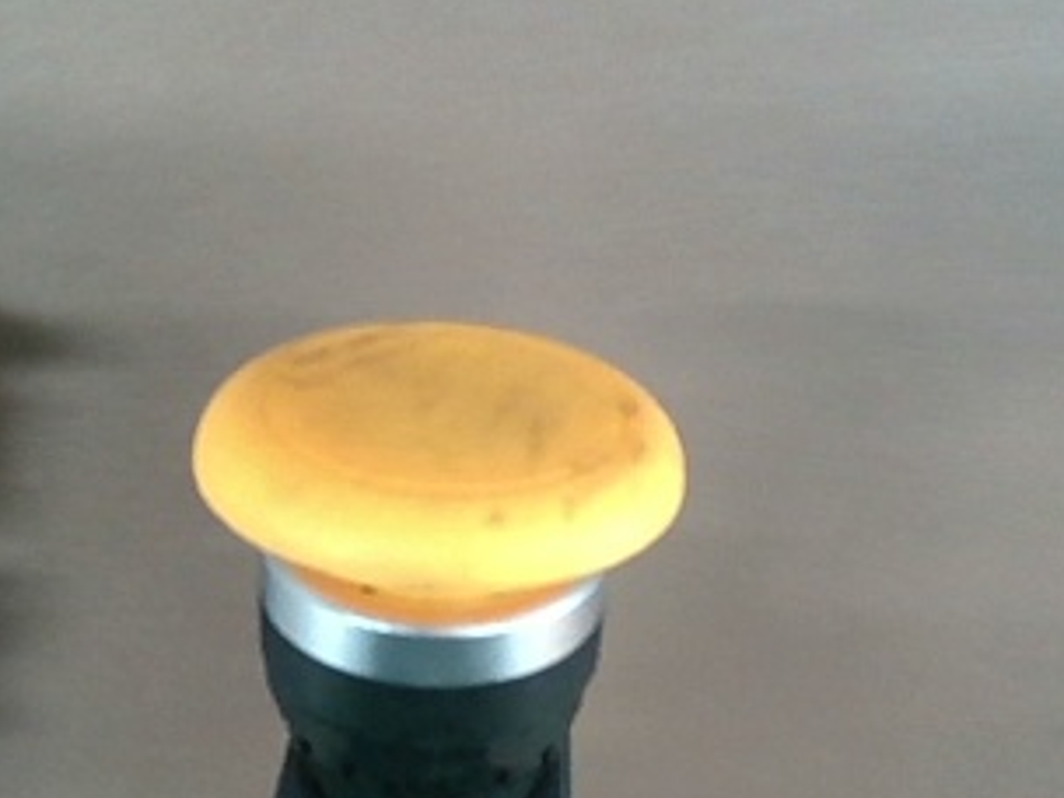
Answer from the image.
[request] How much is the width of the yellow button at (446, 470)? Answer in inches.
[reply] 1.6 inches
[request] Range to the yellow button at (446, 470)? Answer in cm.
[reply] 11.0 centimeters
